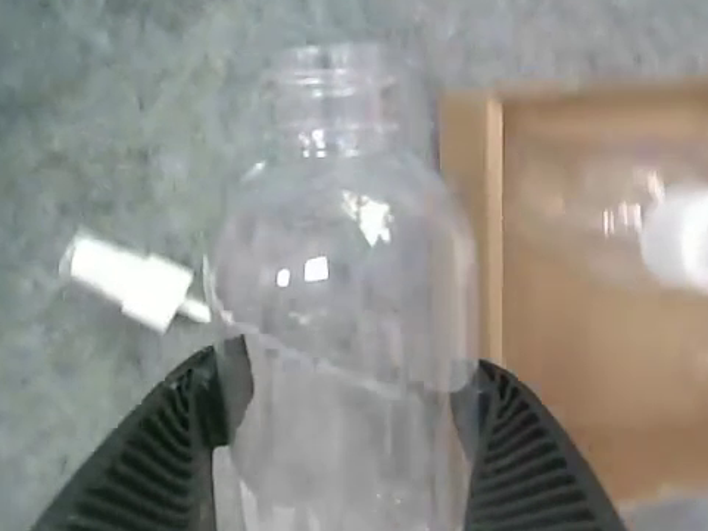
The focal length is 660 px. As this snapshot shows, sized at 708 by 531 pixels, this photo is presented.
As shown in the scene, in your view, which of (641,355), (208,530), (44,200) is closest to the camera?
(208,530)

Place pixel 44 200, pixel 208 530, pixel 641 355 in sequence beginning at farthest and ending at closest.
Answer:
pixel 641 355 → pixel 44 200 → pixel 208 530

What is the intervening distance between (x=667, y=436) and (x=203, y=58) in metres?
0.26

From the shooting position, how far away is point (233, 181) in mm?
252

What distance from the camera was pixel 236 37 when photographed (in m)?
0.24

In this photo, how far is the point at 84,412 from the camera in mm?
259

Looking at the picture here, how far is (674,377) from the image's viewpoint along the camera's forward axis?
302 millimetres

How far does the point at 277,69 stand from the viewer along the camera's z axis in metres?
0.25

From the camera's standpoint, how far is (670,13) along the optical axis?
0.27 meters

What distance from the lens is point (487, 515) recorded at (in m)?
0.09

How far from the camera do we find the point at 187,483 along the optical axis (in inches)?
3.86

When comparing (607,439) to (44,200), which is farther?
(607,439)

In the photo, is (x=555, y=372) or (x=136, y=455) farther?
(x=555, y=372)

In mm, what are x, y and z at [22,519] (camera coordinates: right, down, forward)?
(-129, 99, 262)

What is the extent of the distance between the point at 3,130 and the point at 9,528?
0.501 ft

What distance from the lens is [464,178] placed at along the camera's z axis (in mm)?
243

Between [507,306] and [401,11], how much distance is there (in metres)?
0.13

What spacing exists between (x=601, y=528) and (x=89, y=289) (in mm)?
211

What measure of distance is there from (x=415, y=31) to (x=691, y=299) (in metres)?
0.17

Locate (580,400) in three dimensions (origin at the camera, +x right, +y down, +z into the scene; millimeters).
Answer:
(102, 61, 296)

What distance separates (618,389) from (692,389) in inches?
1.48

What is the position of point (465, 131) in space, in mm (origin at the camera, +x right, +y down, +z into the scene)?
(40, -48, 238)
